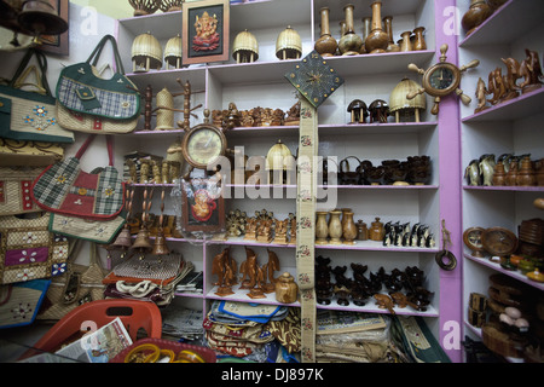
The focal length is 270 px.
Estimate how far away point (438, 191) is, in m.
1.120
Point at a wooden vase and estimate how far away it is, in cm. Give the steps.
Location: (325, 36)
Opposite edges: (324, 7), (327, 56)
Apparent span = sqrt((327 - 324)^2 + (56 - 7)^2) = 49 px
True span: about 21.9 cm
Distance from the camera = focal length * true span / apparent span = 270 * 21.9 / 49 = 120.7 cm
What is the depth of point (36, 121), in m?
1.193
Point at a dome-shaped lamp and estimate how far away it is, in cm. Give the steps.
Location: (406, 103)
Opposite edges: (405, 78), (408, 115)
Apparent span = sqrt((408 - 405)^2 + (115 - 78)^2) = 37 px
True span: about 16.4 cm
Distance from the camera = focal length * true span / apparent span = 270 * 16.4 / 37 = 119.7 cm
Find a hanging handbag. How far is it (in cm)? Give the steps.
Location: (97, 97)
Opposite edges: (69, 67), (129, 132)
Apparent span = sqrt((129 - 69)^2 + (132 - 67)^2) = 88 px
True span: about 42.5 cm
Distance from the camera = focal length * true span / apparent span = 270 * 42.5 / 88 = 130.4 cm
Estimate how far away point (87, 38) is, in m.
1.376
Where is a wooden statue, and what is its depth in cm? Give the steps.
Location: (248, 270)
Opposite edges: (247, 288), (250, 249)
Apparent span = sqrt((250 - 247)^2 + (288 - 249)^2) = 39 px
True span: about 19.0 cm
Distance from the camera = focal length * true span / apparent span = 270 * 19.0 / 39 = 131.5 cm
